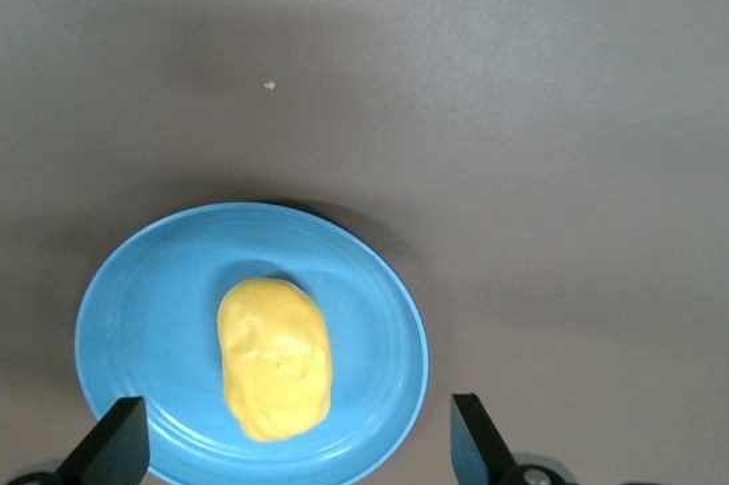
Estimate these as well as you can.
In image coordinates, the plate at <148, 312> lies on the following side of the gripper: left.
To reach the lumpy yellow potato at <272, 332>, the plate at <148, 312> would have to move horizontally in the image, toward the right.
